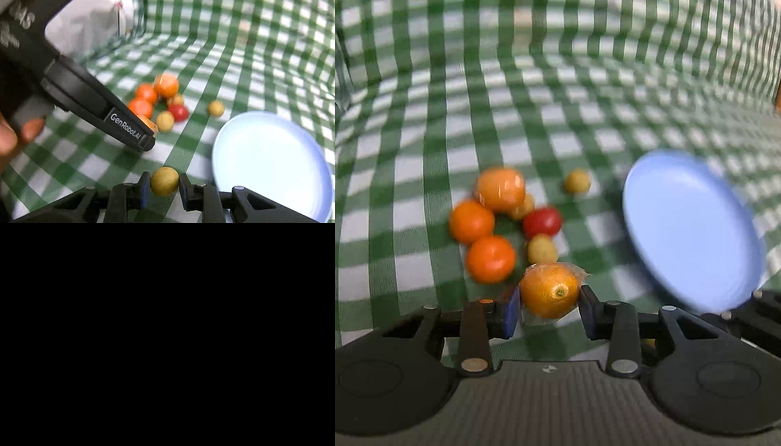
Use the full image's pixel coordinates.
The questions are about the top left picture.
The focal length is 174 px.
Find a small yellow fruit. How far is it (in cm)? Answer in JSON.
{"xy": [164, 181], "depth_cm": 13.5}
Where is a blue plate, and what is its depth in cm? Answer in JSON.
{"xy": [271, 166], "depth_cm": 23.4}
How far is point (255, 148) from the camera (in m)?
0.25
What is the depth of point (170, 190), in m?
0.13
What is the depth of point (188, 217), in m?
0.19
